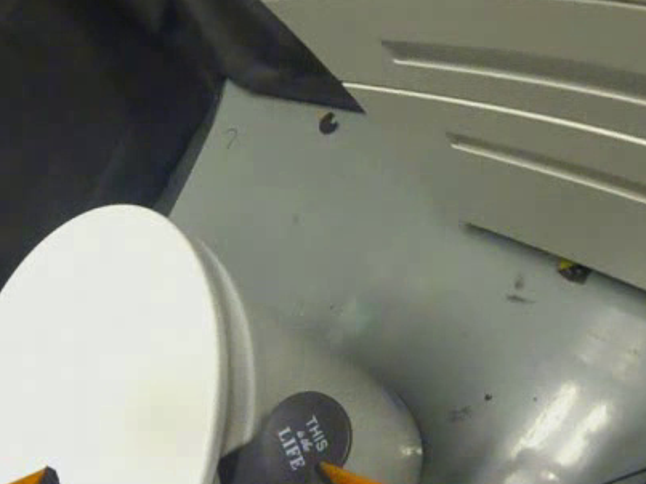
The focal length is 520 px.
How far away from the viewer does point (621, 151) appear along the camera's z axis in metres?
0.290

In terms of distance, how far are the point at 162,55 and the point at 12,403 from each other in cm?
109.1

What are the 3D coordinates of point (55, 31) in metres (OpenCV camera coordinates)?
(-0.549, -0.541, 0.949)

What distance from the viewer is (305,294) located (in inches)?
29.64

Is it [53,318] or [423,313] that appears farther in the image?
[423,313]

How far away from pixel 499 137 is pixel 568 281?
288 mm

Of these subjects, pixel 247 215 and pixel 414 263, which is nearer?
pixel 414 263

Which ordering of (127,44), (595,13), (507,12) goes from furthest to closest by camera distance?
(127,44) > (507,12) > (595,13)

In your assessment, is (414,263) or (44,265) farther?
(414,263)

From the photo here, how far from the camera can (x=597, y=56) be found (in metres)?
0.226

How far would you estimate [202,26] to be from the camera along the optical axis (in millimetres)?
1084

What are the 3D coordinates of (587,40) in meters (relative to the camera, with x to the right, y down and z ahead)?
(0.138, -0.111, 0.220)

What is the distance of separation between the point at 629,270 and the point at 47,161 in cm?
107.7

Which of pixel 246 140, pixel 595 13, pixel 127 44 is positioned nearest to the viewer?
pixel 595 13

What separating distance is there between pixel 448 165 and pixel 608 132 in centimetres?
21.7

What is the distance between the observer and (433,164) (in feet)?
1.655

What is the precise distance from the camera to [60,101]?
1002 millimetres

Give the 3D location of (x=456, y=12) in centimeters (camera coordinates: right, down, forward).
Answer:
(8.1, -14.4, 26.1)

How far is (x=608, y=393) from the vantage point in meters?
0.499

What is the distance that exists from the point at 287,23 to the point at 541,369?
1.575 feet

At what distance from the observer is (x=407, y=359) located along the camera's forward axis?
2.093 feet

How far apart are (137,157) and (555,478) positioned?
1.119m

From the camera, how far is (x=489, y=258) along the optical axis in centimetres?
63.9
